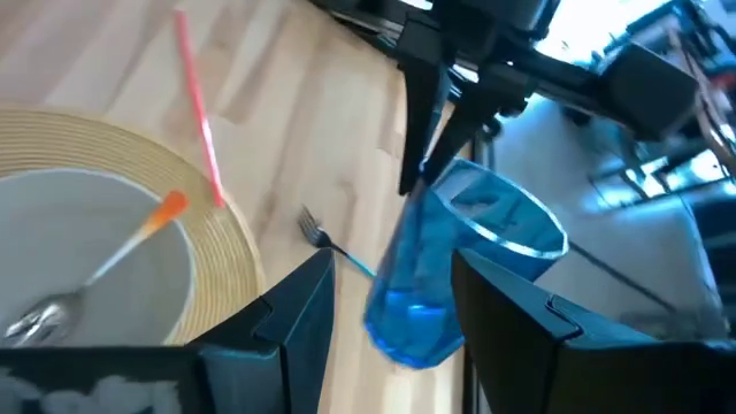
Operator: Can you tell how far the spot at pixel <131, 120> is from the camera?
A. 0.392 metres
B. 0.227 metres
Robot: A
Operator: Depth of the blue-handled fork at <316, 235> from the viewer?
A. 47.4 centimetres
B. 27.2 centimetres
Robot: A
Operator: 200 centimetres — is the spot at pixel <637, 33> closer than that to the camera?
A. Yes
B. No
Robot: B
